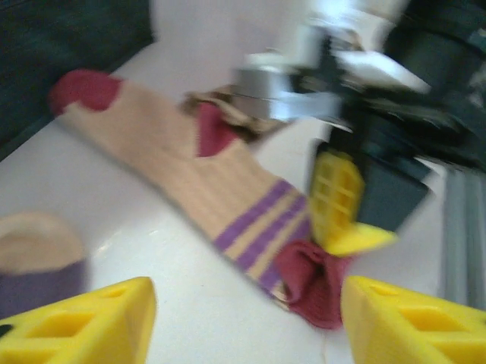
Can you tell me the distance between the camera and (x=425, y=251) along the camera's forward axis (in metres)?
0.237

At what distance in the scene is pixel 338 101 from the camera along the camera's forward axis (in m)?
0.136

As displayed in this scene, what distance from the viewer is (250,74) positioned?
0.139 metres

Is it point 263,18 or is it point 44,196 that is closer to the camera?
point 44,196

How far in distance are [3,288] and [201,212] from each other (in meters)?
0.126

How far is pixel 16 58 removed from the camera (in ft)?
0.718

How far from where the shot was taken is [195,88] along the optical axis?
13.01 inches

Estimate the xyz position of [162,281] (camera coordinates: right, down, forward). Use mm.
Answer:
(-53, 65, 194)

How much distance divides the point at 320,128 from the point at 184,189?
6.36 inches

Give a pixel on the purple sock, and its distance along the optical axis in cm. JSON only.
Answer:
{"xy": [34, 277], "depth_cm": 17.2}

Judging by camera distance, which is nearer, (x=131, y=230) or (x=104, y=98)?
(x=131, y=230)

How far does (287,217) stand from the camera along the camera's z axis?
23.0cm

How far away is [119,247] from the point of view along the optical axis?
8.06 inches

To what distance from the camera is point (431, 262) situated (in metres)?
0.231

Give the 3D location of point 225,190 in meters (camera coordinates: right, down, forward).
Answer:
(-0.015, 0.008, 0.246)

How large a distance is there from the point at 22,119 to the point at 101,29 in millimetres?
117

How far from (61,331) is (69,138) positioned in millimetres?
230

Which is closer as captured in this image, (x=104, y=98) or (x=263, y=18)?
(x=104, y=98)
